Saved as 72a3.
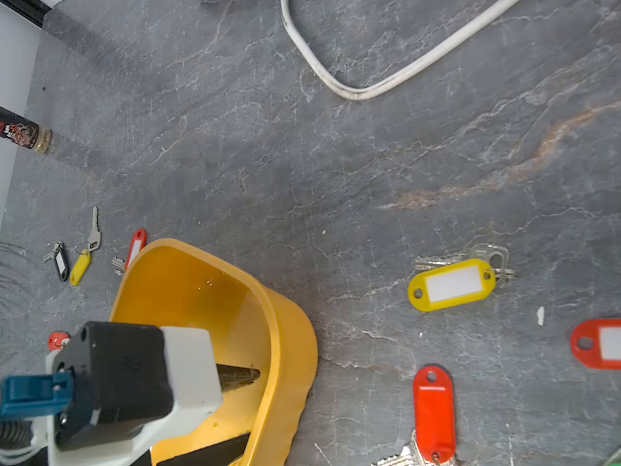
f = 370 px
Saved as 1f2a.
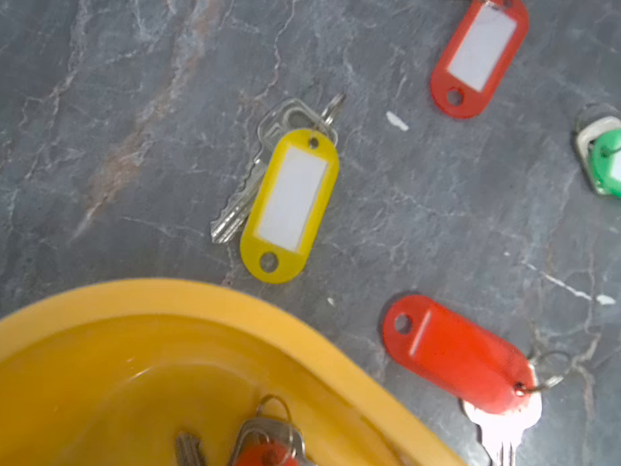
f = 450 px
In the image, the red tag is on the right.
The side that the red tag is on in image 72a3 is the right.
